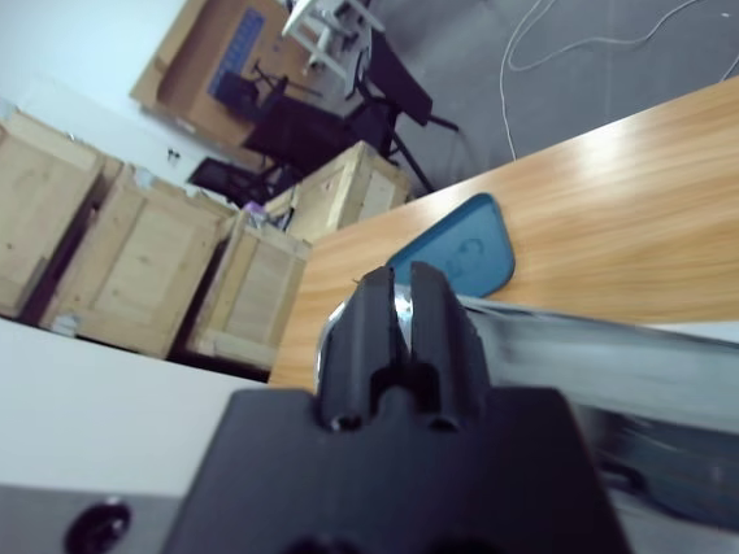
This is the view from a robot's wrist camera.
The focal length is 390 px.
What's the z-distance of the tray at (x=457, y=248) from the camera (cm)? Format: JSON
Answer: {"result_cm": 56.3}
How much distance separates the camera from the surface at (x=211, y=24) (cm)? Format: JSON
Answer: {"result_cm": 365.5}
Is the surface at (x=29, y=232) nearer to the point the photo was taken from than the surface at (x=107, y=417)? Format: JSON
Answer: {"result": false}
